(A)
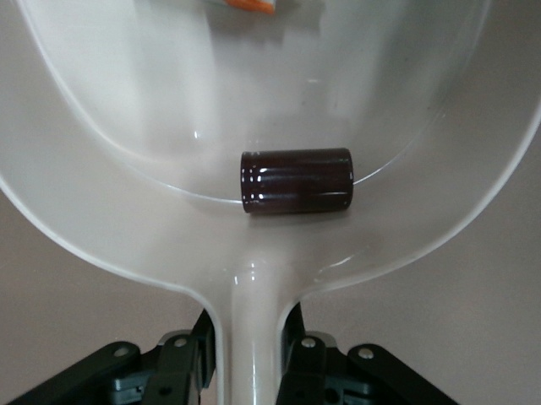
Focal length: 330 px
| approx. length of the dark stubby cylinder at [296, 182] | 5.6 cm |
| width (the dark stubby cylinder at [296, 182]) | 3.2 cm |
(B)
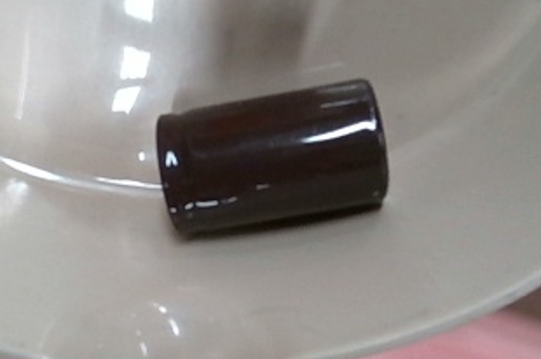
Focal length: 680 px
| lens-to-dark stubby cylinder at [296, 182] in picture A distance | 16.3 cm |
